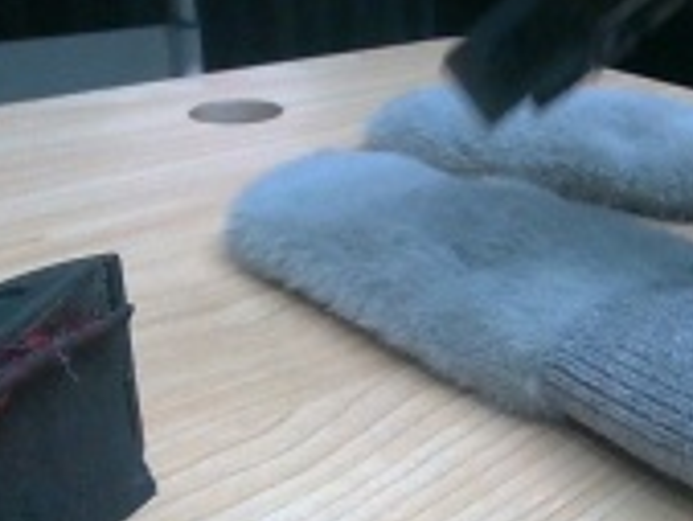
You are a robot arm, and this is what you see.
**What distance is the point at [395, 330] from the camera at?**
Roughly 9.9 inches.

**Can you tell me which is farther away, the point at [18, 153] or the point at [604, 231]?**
The point at [18, 153].

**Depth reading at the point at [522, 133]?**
Roughly 14.5 inches.

